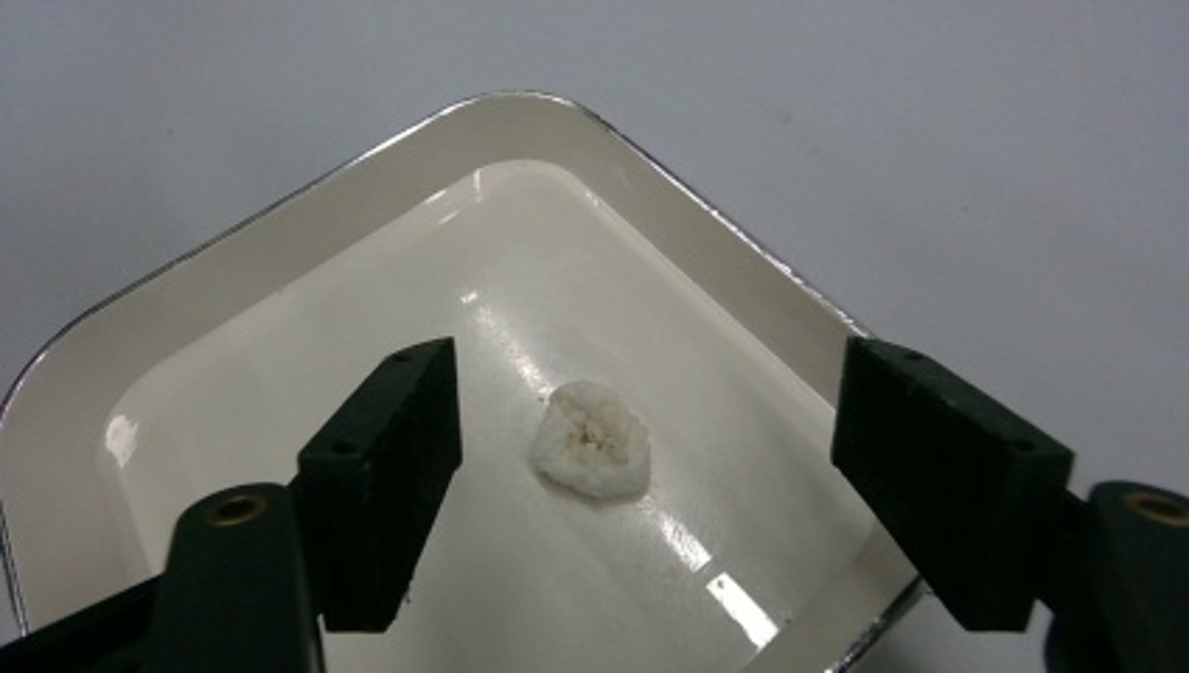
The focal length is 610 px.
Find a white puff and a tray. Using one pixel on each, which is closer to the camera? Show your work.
White puff: at (593, 438), depth ≈ 11.9 cm
Tray: at (506, 234), depth ≈ 15.8 cm
Comparison: 11.9 < 15.8
Closer to the camera: white puff
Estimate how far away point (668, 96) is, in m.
0.182
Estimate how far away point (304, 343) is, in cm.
14.6
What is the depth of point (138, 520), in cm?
12.7
